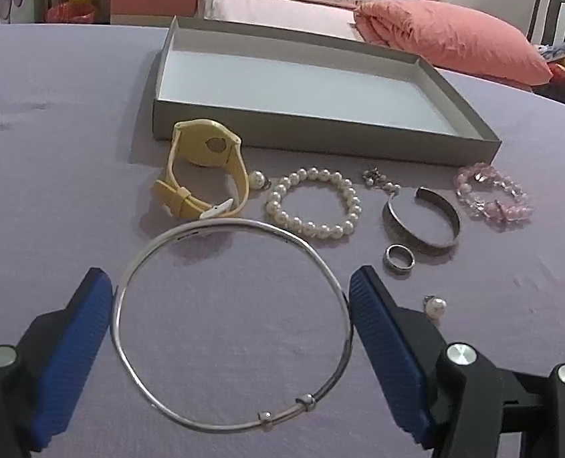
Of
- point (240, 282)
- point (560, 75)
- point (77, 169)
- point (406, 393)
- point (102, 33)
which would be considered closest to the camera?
point (406, 393)

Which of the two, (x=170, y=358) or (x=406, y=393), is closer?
(x=406, y=393)

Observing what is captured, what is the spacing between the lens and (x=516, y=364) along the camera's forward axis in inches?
8.97

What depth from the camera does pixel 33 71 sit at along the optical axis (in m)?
0.337

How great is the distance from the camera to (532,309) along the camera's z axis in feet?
0.866

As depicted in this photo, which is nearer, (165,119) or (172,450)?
(172,450)

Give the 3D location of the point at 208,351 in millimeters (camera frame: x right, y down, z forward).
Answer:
(-35, 62, 198)

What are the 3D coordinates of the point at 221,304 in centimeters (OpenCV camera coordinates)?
(-3.2, 4.1, 21.8)

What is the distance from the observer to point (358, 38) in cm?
150.3

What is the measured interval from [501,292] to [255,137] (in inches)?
8.71

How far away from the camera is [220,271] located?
0.234 m

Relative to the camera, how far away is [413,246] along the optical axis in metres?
0.284

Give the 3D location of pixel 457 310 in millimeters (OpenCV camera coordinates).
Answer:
(115, 56, 250)

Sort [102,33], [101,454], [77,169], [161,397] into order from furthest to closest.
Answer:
[102,33] > [77,169] > [161,397] > [101,454]

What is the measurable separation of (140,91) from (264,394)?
28.7 cm

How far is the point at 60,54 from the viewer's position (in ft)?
1.219

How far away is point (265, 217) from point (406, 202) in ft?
0.387

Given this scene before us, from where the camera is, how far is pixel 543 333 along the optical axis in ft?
0.819

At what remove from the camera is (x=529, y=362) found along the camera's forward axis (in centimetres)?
23.1

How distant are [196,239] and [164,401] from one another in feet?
0.340

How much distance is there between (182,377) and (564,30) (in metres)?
3.132

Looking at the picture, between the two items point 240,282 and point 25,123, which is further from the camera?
point 25,123

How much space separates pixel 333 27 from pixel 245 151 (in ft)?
4.722
